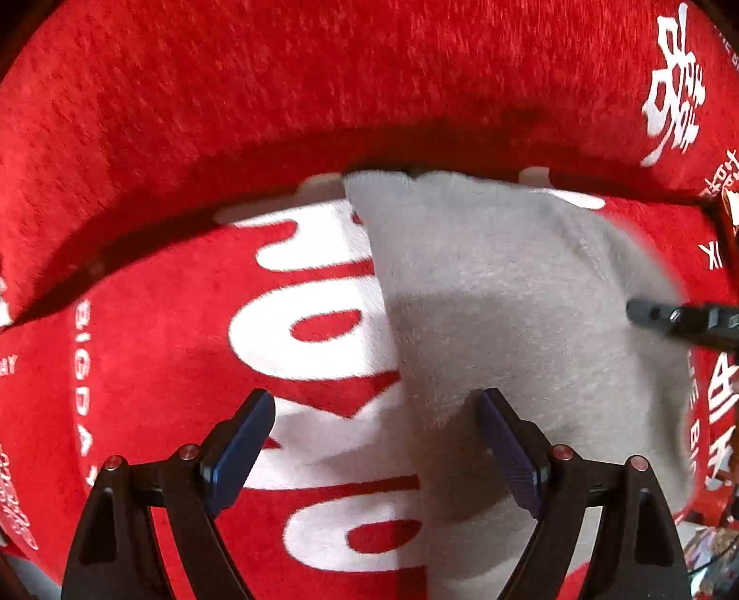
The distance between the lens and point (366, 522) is 14.1 cm.
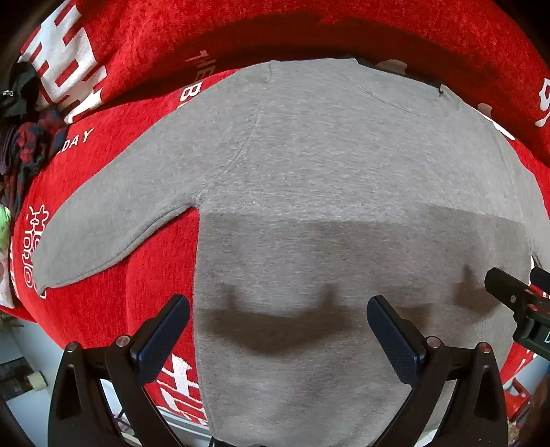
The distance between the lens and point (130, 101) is 23.6 cm.
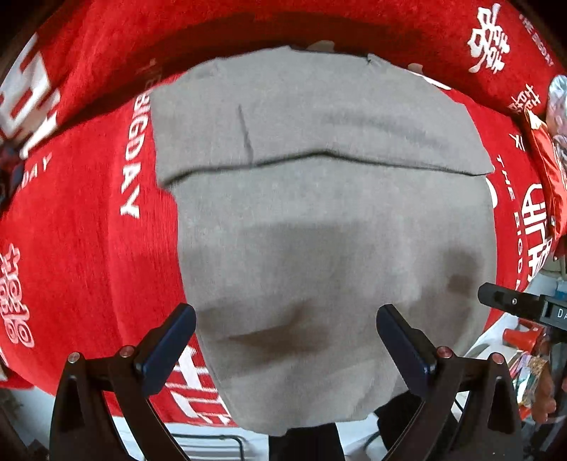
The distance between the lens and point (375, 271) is 17.7 cm.
